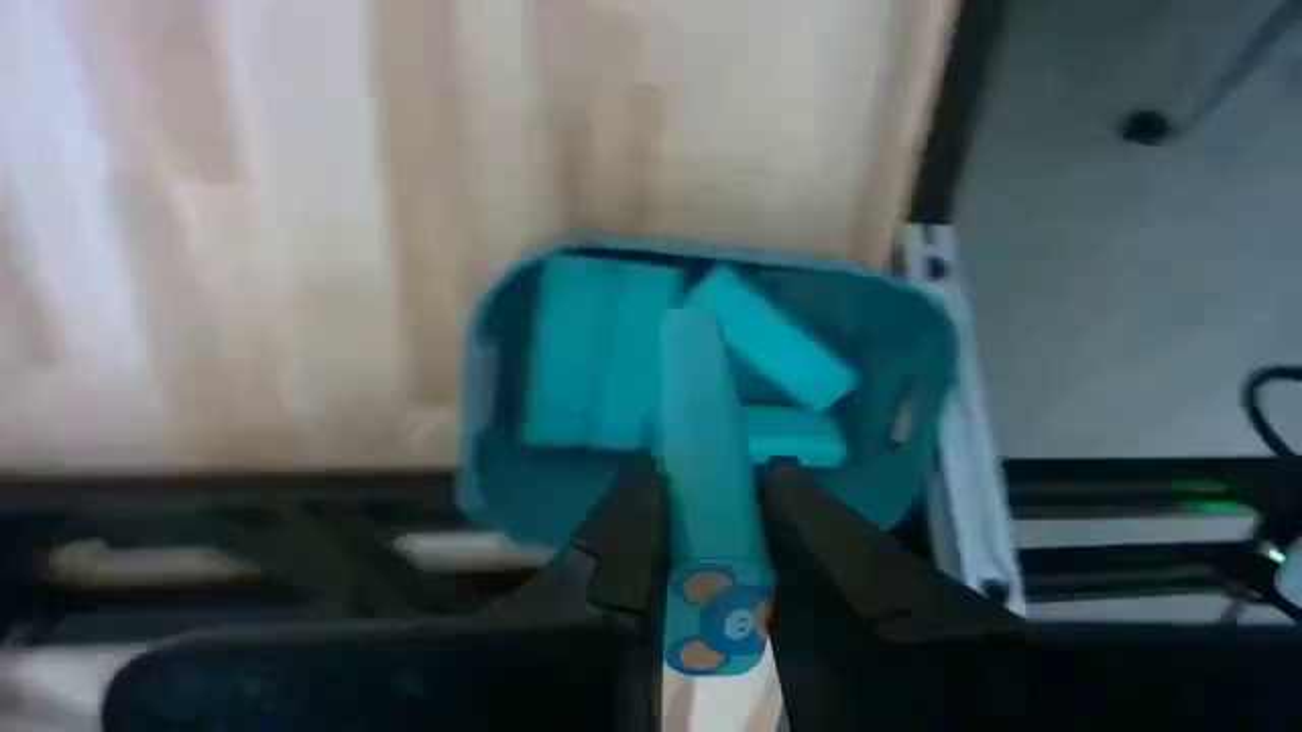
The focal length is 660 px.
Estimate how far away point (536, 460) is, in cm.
25.0
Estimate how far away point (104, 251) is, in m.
0.22
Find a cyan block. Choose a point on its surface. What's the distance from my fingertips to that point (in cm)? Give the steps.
Where the fingertips would meet: at (717, 487), depth ≈ 11.0 cm
Cyan block: at (765, 336), depth ≈ 24.2 cm
Ahead = object depth - fingertip depth = 24.2 - 11.0 = 13.2 cm
Right of the fingertips ≈ 3.0 cm
Down from the fingertips ≈ -3.2 cm
Distance = sqrt(ahead^2 + right^2 + down^2) = sqrt(13.2^2 + 3.0^2 + (-3.2)^2) = 13.9 cm
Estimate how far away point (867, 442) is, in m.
0.25
